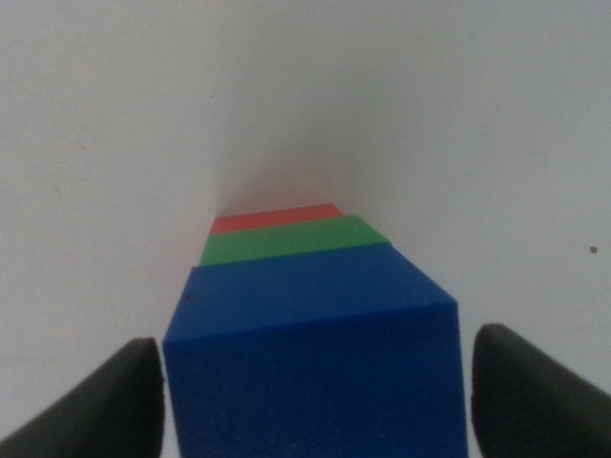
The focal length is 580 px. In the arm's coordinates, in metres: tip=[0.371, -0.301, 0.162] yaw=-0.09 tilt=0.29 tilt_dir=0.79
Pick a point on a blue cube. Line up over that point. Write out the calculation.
Blue cube: at (313, 356)
Going straight down, the gripper lands at: (318, 365)
Gap right in the picture ≈ 0.000 m
Gap up in the picture ≈ 0.002 m
Picture right, in the arm's axes = (cos(yaw), sin(yaw)) = (cos(-0.09), sin(-0.09)) = (0.996, -0.090)
Picture up, in the arm's axes = (-sin(yaw), cos(yaw)) = (0.090, 0.996)
Move = gap right × picture right + gap up × picture up = 0.000 × (0.996, -0.090) + 0.002 × (0.090, 0.996) = (0.000, 0.002) m
New position = tip + move = (0.371, -0.301) + (0.000, 0.002) = (0.371, -0.299) m
Distance to move = √(0.000² + 0.002²) = 0.002 m
Lined up before moving (within 0.02 m)? 0.002 < 0.02, so yes
